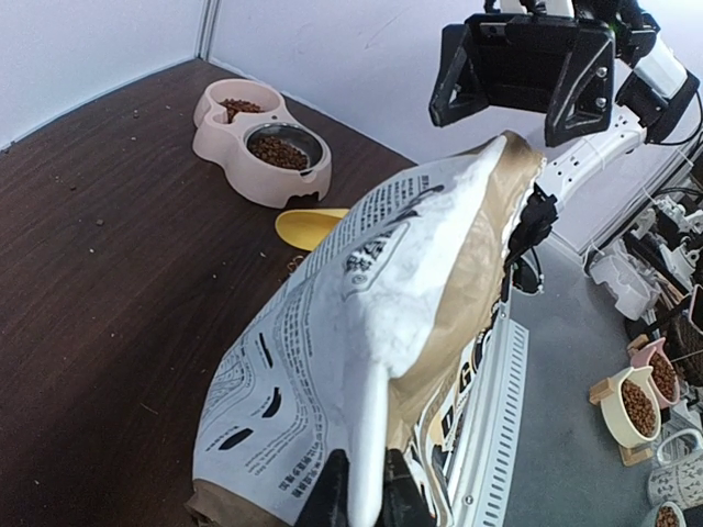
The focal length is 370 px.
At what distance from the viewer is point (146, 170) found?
1.445ft

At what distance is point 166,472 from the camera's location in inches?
9.89

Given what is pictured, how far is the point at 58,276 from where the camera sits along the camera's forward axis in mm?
308

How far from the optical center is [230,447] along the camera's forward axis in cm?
12.8

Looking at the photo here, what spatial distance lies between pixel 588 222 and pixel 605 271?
4.48 inches

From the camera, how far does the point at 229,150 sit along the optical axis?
475 mm

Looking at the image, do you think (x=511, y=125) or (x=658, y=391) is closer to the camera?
(x=658, y=391)

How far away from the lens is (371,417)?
8.4 centimetres

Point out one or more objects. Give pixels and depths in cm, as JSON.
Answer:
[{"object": "pink double bowl", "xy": [225, 154], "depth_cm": 48.2}, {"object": "bag", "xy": [363, 318], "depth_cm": 10.4}]

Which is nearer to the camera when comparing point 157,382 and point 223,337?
point 157,382

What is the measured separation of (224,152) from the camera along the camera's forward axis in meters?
0.482

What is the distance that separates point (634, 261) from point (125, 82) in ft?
3.979

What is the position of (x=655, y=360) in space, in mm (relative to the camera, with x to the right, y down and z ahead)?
(529, 154, 509)

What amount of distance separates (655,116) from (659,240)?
0.882 metres

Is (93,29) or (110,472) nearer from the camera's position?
(110,472)

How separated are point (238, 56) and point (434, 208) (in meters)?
0.818

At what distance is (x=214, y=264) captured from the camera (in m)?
0.397

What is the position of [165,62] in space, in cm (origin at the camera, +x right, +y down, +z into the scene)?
(-42.5, -46.3, 63.7)
